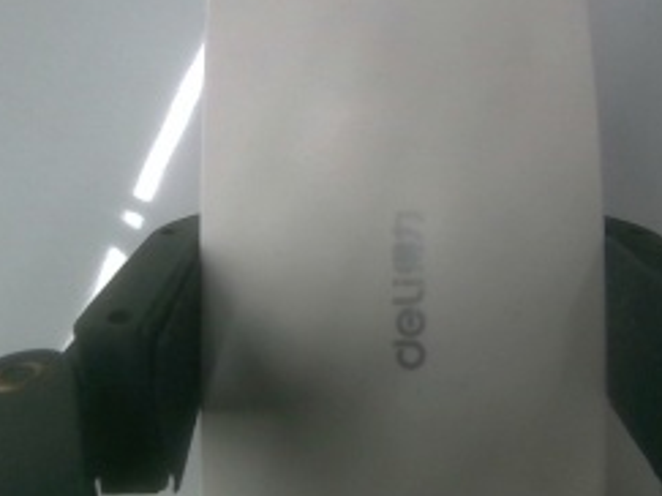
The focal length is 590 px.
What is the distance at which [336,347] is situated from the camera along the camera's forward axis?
83 mm

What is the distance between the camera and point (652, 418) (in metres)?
0.07

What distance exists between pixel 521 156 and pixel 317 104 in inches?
1.20

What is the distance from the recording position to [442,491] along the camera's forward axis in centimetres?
8.3

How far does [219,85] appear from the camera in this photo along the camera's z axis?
0.09 m

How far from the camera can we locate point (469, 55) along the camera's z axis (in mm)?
85

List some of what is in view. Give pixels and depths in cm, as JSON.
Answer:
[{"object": "eraser", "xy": [404, 249], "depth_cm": 8.4}]

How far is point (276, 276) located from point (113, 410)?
0.03 meters

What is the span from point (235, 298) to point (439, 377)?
31mm

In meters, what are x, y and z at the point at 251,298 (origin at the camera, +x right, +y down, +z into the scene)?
(-0.011, 0.007, 0.084)

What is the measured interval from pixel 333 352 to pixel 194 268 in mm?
23

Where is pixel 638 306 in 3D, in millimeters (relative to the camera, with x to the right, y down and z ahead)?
(40, 8, 77)

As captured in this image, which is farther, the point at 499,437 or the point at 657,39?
the point at 657,39

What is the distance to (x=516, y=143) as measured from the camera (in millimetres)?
84

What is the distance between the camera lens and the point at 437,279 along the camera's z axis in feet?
0.27

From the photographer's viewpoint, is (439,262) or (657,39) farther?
(657,39)

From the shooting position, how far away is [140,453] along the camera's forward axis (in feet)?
0.23
